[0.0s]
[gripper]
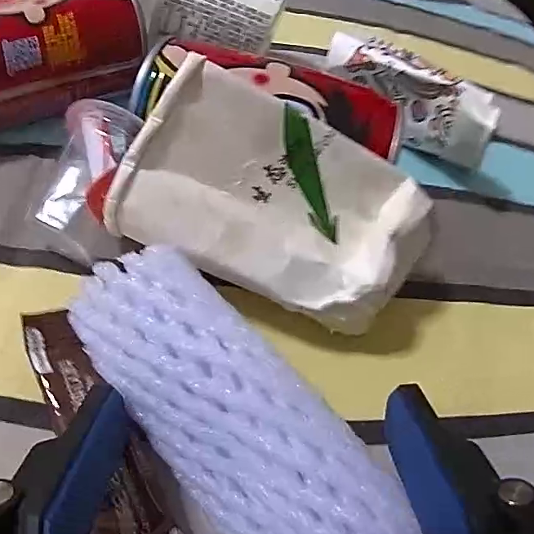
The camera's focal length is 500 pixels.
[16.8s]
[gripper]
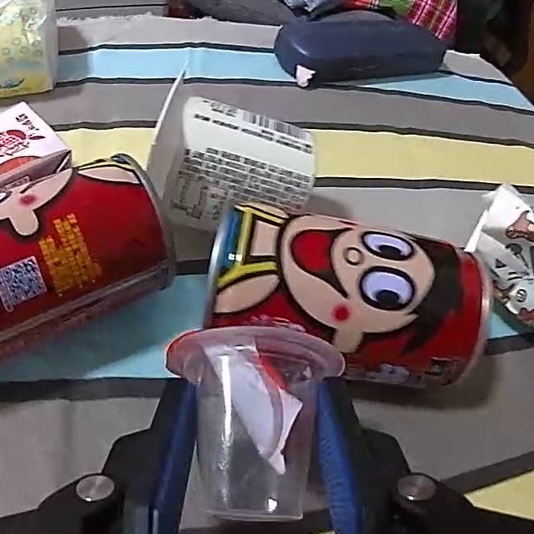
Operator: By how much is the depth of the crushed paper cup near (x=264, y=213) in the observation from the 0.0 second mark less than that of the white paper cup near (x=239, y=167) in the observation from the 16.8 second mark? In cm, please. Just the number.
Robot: 3.9
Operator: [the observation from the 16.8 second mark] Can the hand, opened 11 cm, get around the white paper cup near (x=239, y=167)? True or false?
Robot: true
